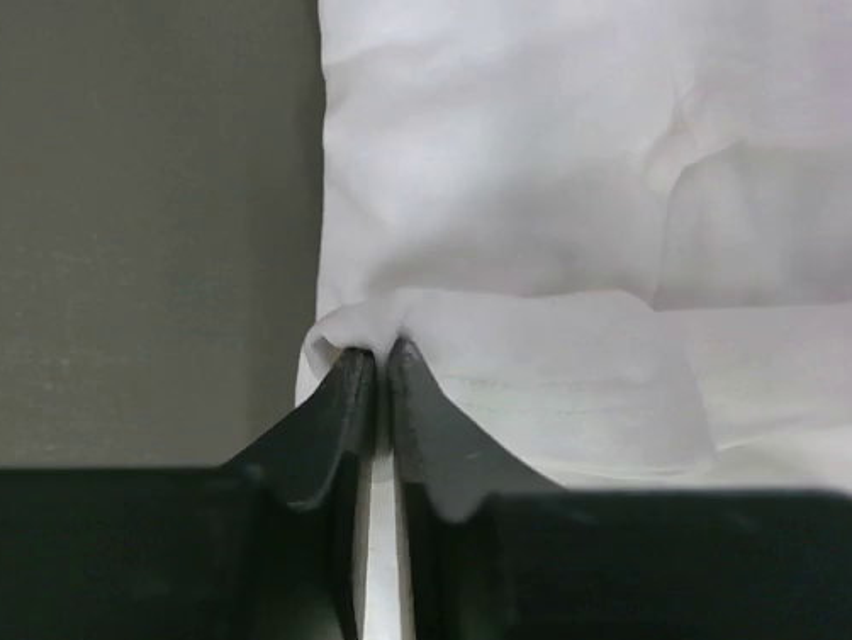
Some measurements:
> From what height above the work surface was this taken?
0.199 m
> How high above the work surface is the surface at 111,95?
0.000 m
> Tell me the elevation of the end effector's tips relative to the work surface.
0.055 m
